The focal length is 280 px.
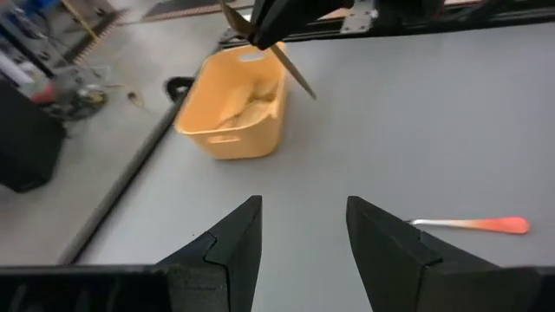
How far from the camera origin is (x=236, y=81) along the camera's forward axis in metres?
0.532

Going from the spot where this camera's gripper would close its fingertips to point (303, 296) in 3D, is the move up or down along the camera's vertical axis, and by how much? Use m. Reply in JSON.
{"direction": "down", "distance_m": 0.122}

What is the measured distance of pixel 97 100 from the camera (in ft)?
8.514

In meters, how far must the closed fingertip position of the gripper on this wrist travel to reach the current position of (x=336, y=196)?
0.246

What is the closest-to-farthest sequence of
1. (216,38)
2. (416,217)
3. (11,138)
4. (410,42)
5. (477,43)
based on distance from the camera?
(416,217)
(477,43)
(410,42)
(11,138)
(216,38)

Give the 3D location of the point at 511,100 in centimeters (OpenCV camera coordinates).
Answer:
(30.1, -7.6, 36.1)

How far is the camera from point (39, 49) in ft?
9.544

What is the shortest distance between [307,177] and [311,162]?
25 mm

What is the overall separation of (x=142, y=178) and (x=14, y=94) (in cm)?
240.6

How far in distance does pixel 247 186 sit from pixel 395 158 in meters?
0.201

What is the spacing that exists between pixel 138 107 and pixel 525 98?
2.561m

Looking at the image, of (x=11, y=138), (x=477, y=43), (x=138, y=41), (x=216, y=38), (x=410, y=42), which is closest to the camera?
(x=477, y=43)

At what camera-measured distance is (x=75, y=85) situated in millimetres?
2891

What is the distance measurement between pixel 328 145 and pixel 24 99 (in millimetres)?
2702

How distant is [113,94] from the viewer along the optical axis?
2.662 m

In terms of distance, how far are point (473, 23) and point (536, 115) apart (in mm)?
210

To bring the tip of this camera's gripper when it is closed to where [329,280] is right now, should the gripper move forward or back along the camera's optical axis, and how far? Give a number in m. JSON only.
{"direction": "forward", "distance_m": 0.179}

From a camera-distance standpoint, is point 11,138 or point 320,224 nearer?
point 320,224

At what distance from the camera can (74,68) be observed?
298.1cm

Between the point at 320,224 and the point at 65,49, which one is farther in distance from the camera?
the point at 65,49

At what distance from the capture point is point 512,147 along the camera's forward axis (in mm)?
322

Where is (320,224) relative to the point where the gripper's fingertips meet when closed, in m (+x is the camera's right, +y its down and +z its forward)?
(0.037, 0.059, 0.220)

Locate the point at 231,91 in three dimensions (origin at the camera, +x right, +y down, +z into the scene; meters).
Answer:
(-0.091, -0.128, 0.534)

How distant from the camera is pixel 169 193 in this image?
431 mm

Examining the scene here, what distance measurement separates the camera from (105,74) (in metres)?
3.005

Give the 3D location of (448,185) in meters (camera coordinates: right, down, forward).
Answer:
(0.191, 0.031, 0.315)

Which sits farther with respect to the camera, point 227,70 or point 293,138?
point 227,70
